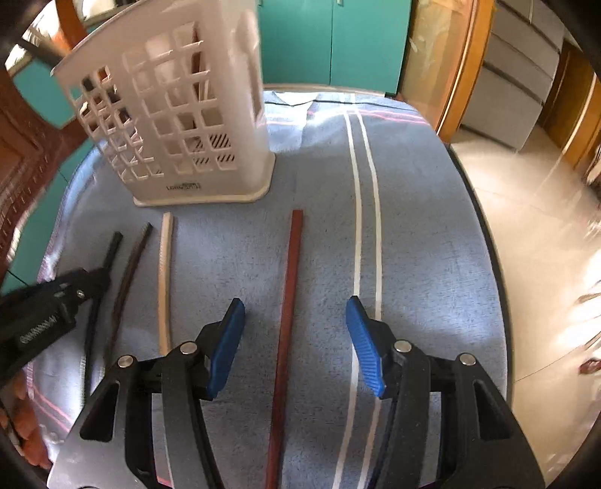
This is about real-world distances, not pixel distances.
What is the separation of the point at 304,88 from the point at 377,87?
450mm

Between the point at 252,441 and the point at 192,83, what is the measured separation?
186mm

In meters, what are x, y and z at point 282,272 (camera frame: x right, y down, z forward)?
(-0.009, 0.016, 0.134)

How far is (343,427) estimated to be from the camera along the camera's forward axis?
0.286 feet

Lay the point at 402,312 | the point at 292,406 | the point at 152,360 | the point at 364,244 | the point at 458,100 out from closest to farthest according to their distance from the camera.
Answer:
1. the point at 152,360
2. the point at 292,406
3. the point at 402,312
4. the point at 364,244
5. the point at 458,100

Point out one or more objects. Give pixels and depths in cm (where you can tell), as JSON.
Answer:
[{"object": "basket", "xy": [177, 113], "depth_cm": 10.3}, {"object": "tiled floor", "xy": [544, 226]}, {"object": "red-brown chopstick", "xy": [291, 282], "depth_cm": 12.9}]

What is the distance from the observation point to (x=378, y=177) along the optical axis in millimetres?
161

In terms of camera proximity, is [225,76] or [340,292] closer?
[225,76]

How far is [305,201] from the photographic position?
0.159 metres

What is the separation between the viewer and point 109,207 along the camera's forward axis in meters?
0.169

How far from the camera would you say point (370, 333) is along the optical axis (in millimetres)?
86

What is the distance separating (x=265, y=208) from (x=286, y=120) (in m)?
0.116

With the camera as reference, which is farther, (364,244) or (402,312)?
(364,244)

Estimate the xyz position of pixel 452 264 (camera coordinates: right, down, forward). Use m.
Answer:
(0.098, 0.012, 0.122)

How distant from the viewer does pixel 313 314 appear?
121 mm

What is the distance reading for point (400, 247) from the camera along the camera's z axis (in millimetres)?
135

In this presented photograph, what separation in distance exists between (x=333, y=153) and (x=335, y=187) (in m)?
0.038

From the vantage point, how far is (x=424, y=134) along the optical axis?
0.187 metres
